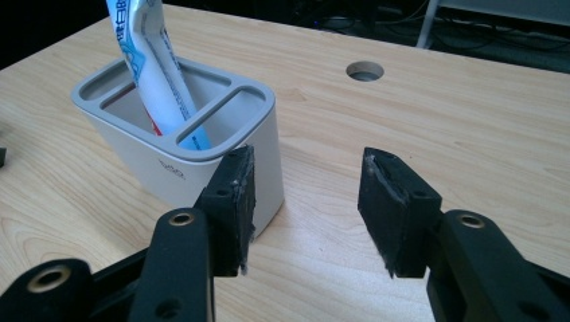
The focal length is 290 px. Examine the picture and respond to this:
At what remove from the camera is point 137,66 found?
0.610 feet

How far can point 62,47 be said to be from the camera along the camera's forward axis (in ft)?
1.690

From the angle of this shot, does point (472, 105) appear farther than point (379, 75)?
No

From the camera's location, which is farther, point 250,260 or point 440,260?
point 250,260

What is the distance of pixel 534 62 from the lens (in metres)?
1.431

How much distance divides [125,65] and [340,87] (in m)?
0.241

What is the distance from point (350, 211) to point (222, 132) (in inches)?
5.03

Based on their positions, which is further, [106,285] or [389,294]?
[389,294]

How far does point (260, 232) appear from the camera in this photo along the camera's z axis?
244 millimetres

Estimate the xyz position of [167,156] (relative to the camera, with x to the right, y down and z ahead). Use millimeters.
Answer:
(-66, -3, 165)

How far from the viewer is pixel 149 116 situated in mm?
200

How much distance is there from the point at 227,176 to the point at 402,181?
0.049 m

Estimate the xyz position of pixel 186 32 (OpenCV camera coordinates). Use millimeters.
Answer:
(-173, -226, 512)

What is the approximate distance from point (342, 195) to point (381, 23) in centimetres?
184.1

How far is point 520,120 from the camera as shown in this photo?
12.14 inches

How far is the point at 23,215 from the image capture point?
283mm

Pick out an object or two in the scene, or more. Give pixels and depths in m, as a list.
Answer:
- grey three-slot plastic holder (176, 144): 0.166 m

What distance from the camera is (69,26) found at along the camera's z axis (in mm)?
778
